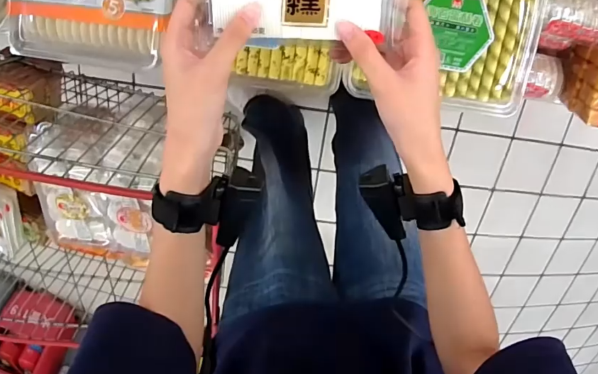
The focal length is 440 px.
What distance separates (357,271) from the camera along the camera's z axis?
64.8 cm

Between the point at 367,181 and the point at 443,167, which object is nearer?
the point at 443,167

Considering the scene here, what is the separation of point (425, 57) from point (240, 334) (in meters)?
0.418

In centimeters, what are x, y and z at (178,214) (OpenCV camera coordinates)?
(-9.4, 2.3, 33.3)

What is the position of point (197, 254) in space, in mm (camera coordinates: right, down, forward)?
(-92, 62, 388)

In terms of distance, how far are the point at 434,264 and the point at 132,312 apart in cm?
28.4

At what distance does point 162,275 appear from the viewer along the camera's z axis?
1.206ft

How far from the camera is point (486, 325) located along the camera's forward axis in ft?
1.267

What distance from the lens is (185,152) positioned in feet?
1.059

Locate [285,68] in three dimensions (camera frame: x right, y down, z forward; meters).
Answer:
(-0.020, -0.155, 0.562)

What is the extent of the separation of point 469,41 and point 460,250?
0.831 ft

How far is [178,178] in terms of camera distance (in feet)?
1.084

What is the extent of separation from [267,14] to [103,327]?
0.299m

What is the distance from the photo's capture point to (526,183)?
55.55 inches

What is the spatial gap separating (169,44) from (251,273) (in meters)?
0.446

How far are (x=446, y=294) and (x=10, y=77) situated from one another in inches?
31.45

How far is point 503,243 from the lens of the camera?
1.556 m

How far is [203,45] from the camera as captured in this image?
1.078 ft

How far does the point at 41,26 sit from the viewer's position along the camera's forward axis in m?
0.505
